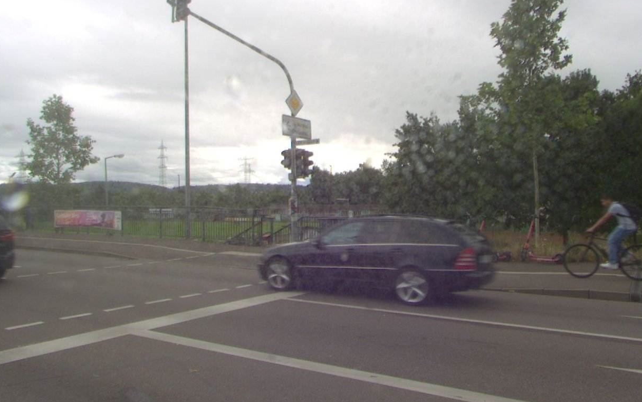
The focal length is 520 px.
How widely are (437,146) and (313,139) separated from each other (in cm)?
2952

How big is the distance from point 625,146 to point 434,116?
14784 mm

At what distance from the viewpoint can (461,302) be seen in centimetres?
869

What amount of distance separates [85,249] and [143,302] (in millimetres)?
10177

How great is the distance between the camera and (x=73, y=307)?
8118 mm

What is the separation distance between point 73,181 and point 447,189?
26653 millimetres

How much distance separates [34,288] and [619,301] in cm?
1069

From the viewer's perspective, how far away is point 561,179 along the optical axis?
37.2m

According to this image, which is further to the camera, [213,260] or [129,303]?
[213,260]

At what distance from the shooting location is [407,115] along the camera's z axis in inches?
1651

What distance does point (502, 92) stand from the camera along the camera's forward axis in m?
16.3

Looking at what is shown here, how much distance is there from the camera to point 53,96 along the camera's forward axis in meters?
26.8

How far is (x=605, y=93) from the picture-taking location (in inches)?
1501

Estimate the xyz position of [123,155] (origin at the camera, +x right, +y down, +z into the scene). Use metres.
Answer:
(-12.39, -2.75, 32.74)

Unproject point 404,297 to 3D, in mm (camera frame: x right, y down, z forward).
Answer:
(1495, 1649, 9152)

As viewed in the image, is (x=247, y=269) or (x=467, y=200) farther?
(x=467, y=200)

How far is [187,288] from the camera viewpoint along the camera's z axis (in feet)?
33.0

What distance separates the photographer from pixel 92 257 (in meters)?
15.8

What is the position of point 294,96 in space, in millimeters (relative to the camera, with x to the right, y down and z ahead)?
(-809, -3119, 16230)

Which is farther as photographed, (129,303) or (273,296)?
(273,296)

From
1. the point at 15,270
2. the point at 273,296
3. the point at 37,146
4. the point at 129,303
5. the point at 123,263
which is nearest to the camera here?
the point at 129,303

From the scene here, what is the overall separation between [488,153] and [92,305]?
4241 centimetres

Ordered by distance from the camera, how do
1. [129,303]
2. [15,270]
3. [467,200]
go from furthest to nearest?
1. [467,200]
2. [15,270]
3. [129,303]
